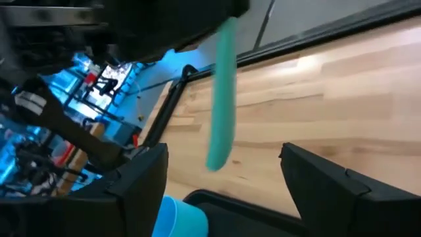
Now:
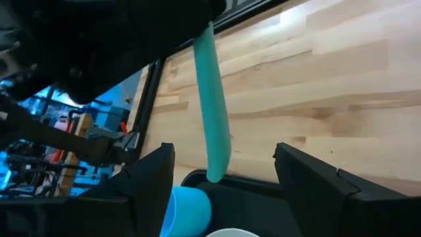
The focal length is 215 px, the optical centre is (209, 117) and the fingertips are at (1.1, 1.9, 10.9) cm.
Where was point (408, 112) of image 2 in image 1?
[408, 160]
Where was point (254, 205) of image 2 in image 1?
[251, 231]
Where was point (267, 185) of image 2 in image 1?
[266, 212]
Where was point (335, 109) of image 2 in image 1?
[340, 149]
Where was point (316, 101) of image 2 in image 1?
[322, 139]
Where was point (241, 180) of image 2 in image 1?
[241, 204]
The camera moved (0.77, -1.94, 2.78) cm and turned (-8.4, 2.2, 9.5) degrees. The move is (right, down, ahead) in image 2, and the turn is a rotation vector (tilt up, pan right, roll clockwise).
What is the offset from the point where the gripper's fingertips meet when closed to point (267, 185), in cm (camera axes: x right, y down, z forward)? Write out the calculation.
Match in image 1: (266, 212)
Lens distortion: small
With the camera's turn undone = (266, 212) rotated by (8.4, -2.2, -9.5) degrees = (266, 167)
Shift in y = 167 - 185 = -18 px
Pixels from centre = 167 - 117 = 50 px
Depth = (focal length × move down - pixels from centre × move ahead) / shift = (215 × (-1.94) - 50 × 2.78) / (-18) = (-417.1 - 139) / (-18) = -556.1 / (-18) = 30.9 cm
Right of the camera ≈ 8.3 cm
Down from the camera ≈ 10.0 cm
From the fingertips = (right, down, depth) - fingertips = (8.3, 10.0, 30.9) - (1.1, 1.9, 10.9) = (7.2, 8.1, 20.0) cm
Between the fingers? no
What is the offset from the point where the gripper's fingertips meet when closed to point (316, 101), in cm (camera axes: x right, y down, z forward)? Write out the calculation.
Match in image 1: (322, 139)
Lens distortion: small, but the shift is too small to rely on once the turn is undone
Depth ≈ 31.7 cm
Right of the camera = (x - centre x) × depth / focal length = (316 - 209) × 31.7 / 215 = 15.8 cm
Down from the camera = (y - centre y) × depth / focal length = (101 - 117) × 31.7 / 215 = -2.4 cm
From the fingertips = (right, down, depth) - fingertips = (15.8, -2.4, 31.7) - (1.1, 1.9, 10.9) = (14.7, -4.3, 20.8) cm
Between the fingers? no
